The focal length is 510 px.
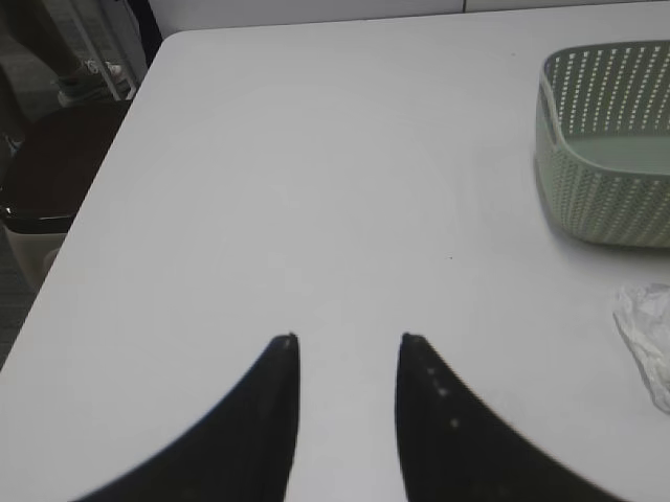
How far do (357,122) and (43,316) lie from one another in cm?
32.0

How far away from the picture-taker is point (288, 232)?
1.401 ft

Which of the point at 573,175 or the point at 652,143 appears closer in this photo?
the point at 573,175

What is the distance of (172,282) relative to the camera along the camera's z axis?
403 millimetres

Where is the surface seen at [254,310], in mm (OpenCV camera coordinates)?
(-59, 56, 381)

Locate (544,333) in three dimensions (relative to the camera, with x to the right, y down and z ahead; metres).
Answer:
(0.142, 0.067, 0.352)

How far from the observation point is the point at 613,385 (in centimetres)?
32.5

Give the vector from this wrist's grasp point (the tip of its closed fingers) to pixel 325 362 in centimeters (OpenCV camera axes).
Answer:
(-0.9, 5.6, 23.0)

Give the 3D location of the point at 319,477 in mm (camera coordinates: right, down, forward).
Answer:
(-9, 143, 305)

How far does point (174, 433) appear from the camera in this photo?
32.8 cm

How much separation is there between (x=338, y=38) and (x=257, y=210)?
0.277 metres

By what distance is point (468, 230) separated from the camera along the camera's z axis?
41.3cm

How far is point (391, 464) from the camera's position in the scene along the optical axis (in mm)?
306

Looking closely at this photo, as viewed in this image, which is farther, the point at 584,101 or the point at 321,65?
the point at 321,65

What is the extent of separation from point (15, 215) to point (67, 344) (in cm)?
40.1

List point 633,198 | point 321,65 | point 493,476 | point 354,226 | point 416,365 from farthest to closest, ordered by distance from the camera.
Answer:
point 321,65, point 354,226, point 633,198, point 416,365, point 493,476

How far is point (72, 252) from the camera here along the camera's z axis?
43.2 cm

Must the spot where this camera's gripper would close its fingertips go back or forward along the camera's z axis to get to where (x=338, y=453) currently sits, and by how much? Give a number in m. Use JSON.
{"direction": "forward", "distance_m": 0.192}

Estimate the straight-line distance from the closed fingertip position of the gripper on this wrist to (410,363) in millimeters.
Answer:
24

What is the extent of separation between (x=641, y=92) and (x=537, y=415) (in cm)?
29.3

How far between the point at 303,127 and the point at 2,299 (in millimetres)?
1113

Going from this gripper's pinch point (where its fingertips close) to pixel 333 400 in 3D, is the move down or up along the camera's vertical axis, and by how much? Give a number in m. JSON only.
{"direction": "down", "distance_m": 0.076}

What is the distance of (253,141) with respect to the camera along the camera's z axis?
505 millimetres

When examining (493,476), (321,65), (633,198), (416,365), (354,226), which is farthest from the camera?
(321,65)

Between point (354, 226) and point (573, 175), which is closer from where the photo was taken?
point (573, 175)

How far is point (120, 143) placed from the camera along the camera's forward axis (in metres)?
0.517

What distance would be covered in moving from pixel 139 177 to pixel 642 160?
17.65 inches
